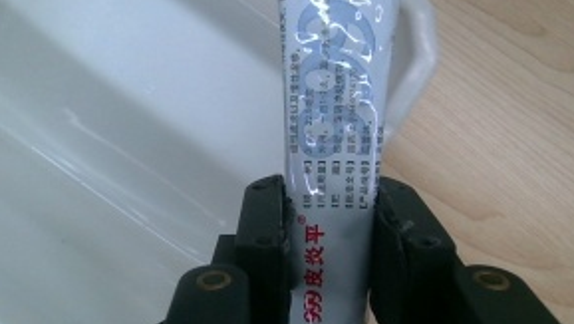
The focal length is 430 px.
**Depth of the silver printed ointment tube located at 328,100 from the viewer?
[1] 0.056 m [2] 0.081 m [3] 0.117 m [4] 0.039 m**
2

**What is the depth value of the point at 539,54?
[1] 0.456 m [2] 0.249 m [3] 0.136 m**
2

**The silver printed ointment tube located at 328,100 to the point at 281,88, how far?
[1] 0.182 m [2] 0.118 m**
1

**Estimate depth: the point at 561,295.
[1] 0.258 m [2] 0.161 m**
1

**Looking at this photo, what's the depth of the point at 92,146?
[1] 0.129 m [2] 0.571 m [3] 0.062 m [4] 0.272 m**
4

